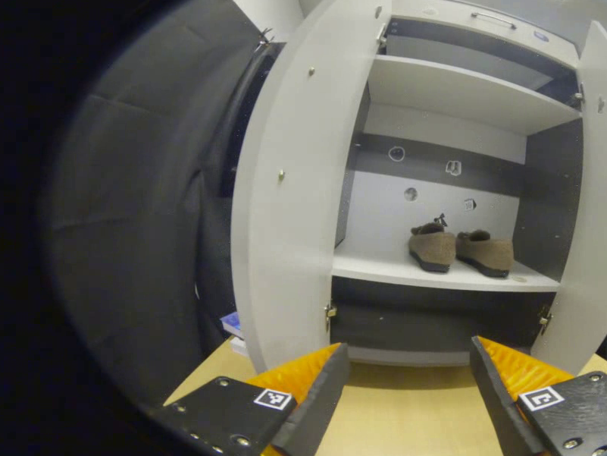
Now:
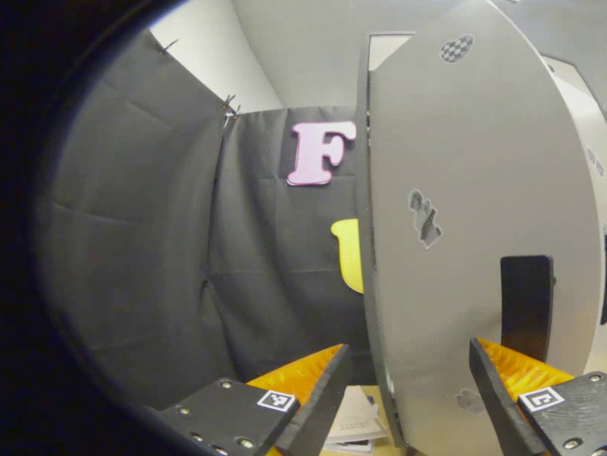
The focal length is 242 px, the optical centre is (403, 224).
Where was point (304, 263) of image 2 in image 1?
hidden
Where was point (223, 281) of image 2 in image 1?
[214, 176]
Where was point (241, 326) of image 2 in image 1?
[216, 219]
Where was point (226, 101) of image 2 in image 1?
[263, 32]
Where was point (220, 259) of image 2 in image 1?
[217, 156]
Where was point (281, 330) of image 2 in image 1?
hidden
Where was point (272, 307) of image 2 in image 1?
hidden
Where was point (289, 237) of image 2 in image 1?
hidden
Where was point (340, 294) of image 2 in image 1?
hidden
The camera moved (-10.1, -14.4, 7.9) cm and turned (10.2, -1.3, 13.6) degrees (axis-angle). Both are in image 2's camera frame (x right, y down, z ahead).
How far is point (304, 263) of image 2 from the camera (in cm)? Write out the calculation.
In image 1: hidden, so can't triangulate
Depth by eye ≈ 84.2 cm
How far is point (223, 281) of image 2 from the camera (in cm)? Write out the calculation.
In image 1: (214, 176)
Lens distortion: too large to triangulate
Depth by eye ≈ 69.4 cm
